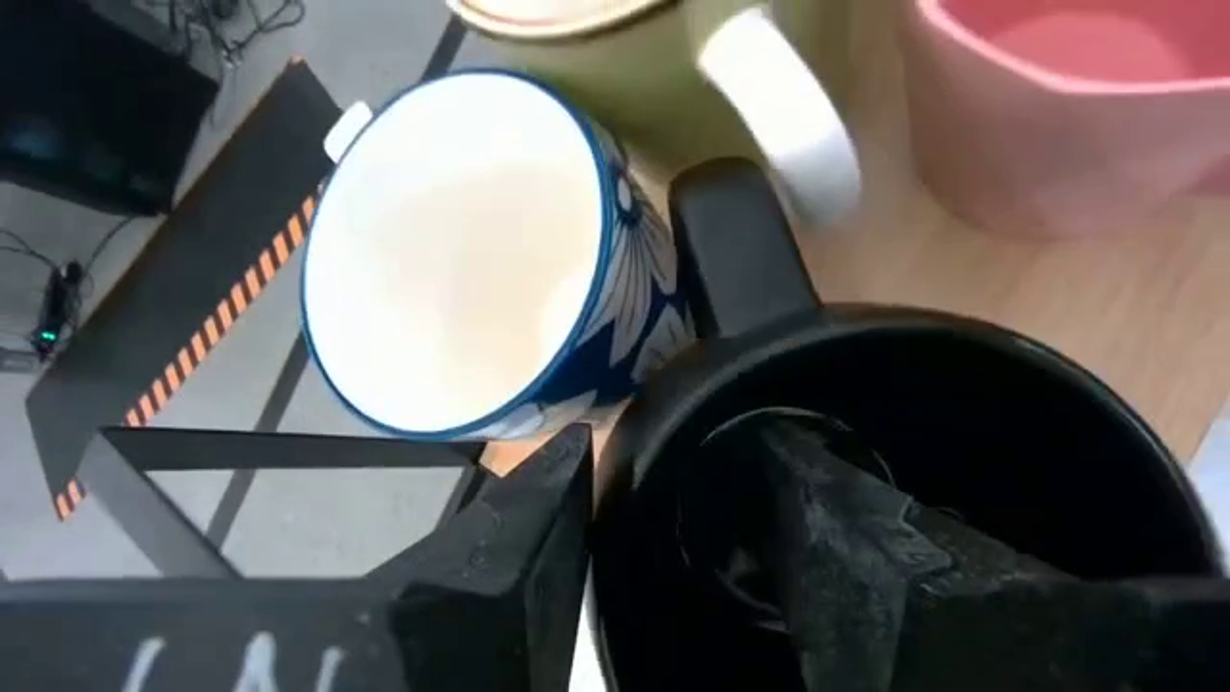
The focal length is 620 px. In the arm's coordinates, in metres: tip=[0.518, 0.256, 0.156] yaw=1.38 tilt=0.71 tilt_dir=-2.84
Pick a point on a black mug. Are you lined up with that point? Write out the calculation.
Black mug: at (904, 404)
Where the gripper would land, going straight down: (677, 460)
Gap right in the picture ≈ 0.039 m
Gap up in the picture ≈ 0.012 m
Picture right, in the arm's axes = (cos(yaw), sin(yaw)) = (cos(1.38), sin(1.38)) = (0.190, 0.982)
Picture up, in the arm's axes = (-sin(yaw), cos(yaw)) = (-0.982, 0.190)
Move = gap right × picture right + gap up × picture up = 0.039 × (0.190, 0.982) + 0.012 × (-0.982, 0.190) = (-0.004, 0.041) m
New position = tip + move = (0.518, 0.256) + (-0.004, 0.041) = (0.514, 0.297) m
Length of the move = √((-0.004)² + 0.041²) = 0.041 m
Lined up (within 0.02 m)? 0.041 ≥ 0.02, so no
